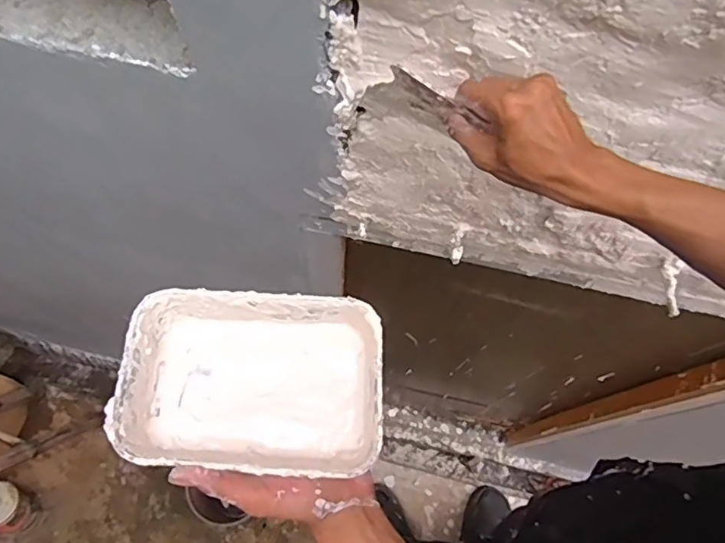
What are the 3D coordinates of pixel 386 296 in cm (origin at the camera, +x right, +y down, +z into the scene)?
(5.6, 5.9, 132.5)

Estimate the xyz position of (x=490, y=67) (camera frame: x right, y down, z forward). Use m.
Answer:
(0.108, -0.172, 0.478)

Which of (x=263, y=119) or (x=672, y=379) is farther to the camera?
(x=672, y=379)

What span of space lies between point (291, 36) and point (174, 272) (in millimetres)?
805

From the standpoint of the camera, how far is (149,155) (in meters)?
0.739

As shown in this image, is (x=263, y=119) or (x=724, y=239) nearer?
(x=724, y=239)

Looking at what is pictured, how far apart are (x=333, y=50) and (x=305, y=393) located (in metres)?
0.299

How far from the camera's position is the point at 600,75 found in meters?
0.473

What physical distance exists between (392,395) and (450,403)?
0.326 meters

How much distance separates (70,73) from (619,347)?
121.8 cm

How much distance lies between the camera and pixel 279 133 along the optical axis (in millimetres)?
620

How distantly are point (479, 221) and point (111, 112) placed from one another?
0.457m

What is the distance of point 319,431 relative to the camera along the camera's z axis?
15.58 inches

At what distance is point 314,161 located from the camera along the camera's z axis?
0.660m

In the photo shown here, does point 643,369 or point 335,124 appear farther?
point 643,369

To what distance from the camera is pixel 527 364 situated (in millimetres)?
1594

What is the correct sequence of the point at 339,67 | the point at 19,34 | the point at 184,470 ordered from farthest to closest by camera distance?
the point at 19,34
the point at 339,67
the point at 184,470

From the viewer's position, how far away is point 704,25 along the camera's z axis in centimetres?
40.4

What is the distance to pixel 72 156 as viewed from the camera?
30.95 inches

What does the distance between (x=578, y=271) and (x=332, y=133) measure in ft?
1.335

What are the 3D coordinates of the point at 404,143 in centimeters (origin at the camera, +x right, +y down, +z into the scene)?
(4.4, -13.5, 59.9)

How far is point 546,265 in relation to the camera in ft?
2.603

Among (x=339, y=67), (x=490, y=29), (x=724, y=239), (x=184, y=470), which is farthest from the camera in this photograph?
(x=339, y=67)
